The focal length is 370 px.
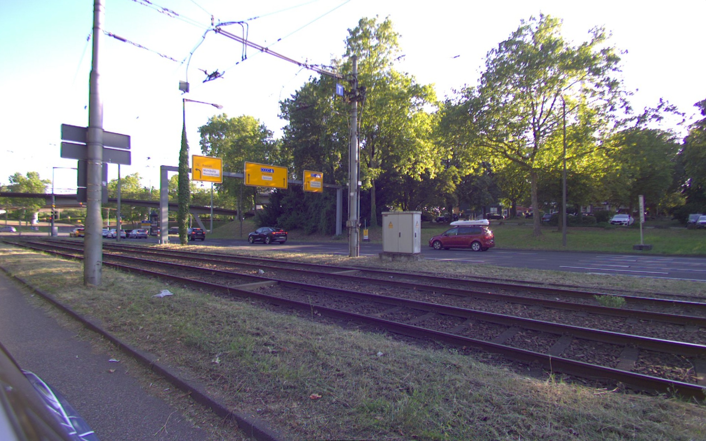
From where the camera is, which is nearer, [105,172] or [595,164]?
[105,172]

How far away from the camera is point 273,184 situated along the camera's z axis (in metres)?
33.8

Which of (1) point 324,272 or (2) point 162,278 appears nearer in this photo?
(2) point 162,278

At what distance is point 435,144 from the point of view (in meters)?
31.5

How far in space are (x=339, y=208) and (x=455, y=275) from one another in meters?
30.0

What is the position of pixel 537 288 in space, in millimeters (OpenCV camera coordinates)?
(4358, 1551, 8439)

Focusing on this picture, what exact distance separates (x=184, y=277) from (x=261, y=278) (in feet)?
10.5

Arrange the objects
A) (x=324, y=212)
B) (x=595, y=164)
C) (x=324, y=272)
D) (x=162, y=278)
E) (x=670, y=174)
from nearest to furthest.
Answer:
(x=162, y=278)
(x=324, y=272)
(x=595, y=164)
(x=324, y=212)
(x=670, y=174)

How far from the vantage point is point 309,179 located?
3692 centimetres

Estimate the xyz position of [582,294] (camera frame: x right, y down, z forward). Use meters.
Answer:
(5.07, 1.57, 7.92)

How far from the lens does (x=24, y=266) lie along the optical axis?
1245 cm

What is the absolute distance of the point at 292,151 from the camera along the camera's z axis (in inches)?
1845

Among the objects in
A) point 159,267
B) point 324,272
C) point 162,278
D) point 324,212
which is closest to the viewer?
point 162,278

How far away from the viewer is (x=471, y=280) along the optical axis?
939cm

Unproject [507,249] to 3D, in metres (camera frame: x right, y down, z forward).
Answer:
(11.33, 2.07, 25.97)

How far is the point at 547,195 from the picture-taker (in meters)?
35.5

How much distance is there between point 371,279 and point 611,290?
17.9 ft

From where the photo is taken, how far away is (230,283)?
10.0 m

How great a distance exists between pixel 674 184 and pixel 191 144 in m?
72.6

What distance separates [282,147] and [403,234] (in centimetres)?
4244

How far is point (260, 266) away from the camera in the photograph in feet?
47.9

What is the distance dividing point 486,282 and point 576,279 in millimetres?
2155

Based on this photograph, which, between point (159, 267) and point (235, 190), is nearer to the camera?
point (159, 267)
